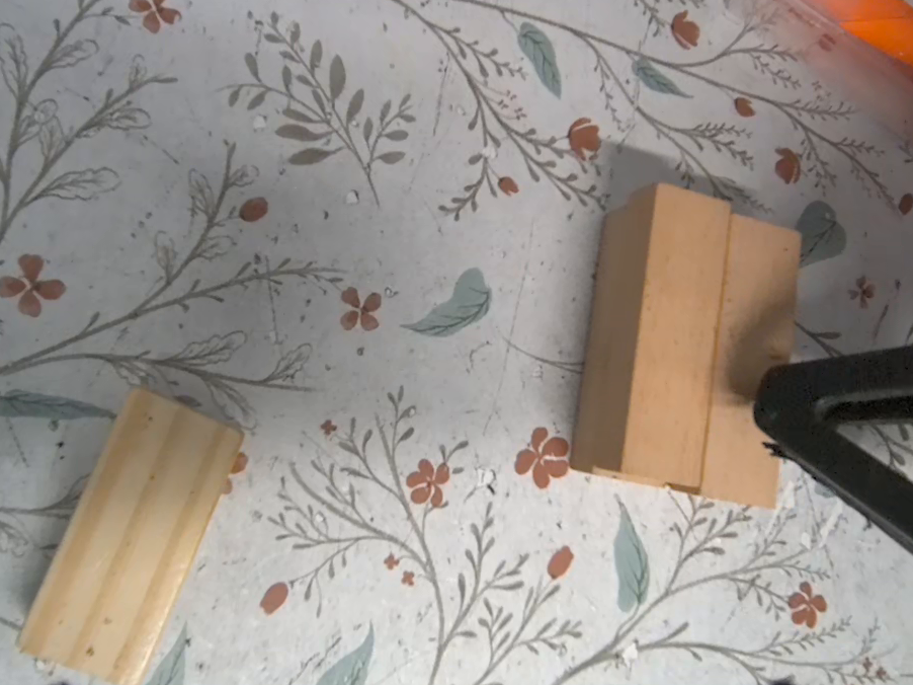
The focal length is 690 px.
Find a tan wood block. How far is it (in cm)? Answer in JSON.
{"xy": [143, 515], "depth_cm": 16.2}
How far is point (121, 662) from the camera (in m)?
0.158
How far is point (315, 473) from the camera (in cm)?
18.7
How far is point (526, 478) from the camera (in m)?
0.203
